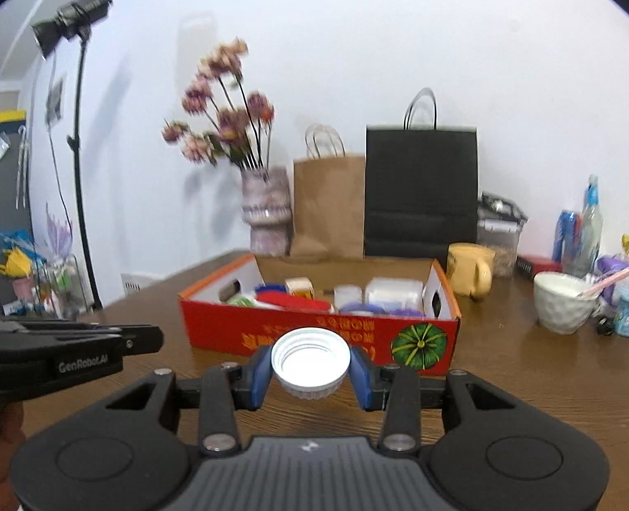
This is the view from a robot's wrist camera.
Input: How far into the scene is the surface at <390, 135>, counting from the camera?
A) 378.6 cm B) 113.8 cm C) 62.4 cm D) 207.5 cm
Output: C) 62.4 cm
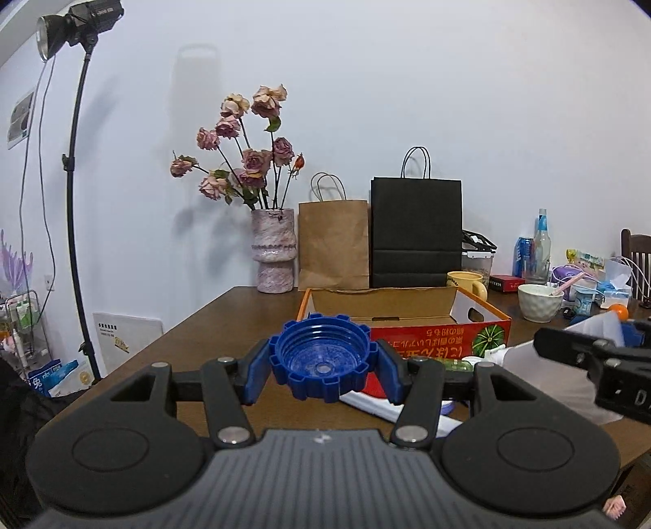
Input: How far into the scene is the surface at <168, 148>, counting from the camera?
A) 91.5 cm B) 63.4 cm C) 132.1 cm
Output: A) 91.5 cm
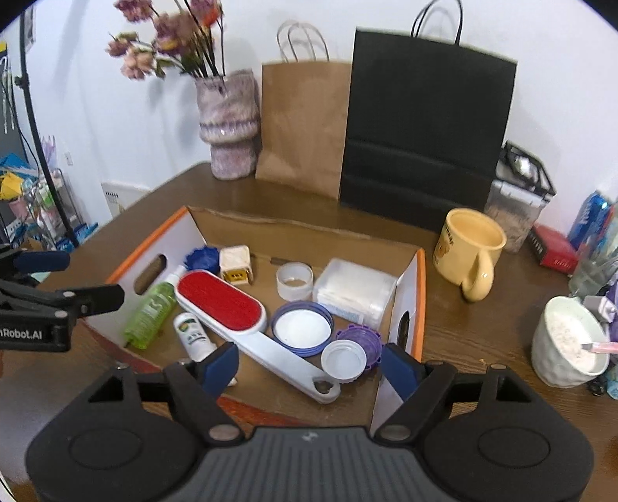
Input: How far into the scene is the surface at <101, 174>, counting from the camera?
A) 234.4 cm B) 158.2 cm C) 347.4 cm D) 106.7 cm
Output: D) 106.7 cm
